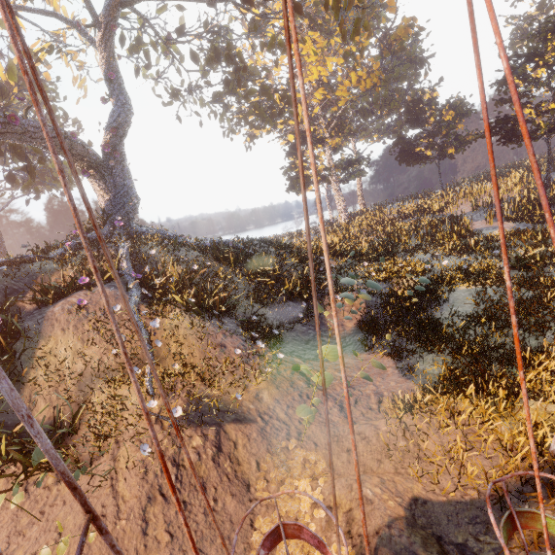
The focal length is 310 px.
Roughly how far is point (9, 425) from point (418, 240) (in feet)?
72.1

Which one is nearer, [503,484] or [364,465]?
[503,484]

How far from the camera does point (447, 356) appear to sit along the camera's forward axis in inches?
358

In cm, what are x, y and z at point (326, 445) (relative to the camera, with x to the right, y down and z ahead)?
(105, 366, 670)

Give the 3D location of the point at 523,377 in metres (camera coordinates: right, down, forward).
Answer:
(1.79, 0.73, 2.29)

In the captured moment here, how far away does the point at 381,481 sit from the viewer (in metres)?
5.03

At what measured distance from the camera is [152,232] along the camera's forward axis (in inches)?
569

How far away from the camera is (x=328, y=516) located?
5.15m

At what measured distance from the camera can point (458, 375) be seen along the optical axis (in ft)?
26.4

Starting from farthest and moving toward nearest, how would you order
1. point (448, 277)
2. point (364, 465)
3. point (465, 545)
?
point (448, 277) > point (364, 465) > point (465, 545)

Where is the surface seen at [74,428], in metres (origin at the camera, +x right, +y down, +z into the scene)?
(-4.62, 3.43, 6.89)

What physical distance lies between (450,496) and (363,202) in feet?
146

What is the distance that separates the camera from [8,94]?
49.1ft

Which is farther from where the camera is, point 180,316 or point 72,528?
point 180,316

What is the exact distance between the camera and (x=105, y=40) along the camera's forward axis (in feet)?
50.0

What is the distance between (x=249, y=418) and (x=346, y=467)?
2246 mm

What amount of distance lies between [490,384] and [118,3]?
21020 millimetres

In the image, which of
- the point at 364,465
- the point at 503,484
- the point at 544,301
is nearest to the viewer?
the point at 503,484

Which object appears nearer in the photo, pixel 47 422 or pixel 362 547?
pixel 362 547

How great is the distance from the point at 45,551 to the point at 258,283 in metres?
10.4

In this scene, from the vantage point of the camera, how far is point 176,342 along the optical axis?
28.1 feet

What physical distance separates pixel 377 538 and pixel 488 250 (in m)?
16.1

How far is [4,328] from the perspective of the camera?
9132 millimetres
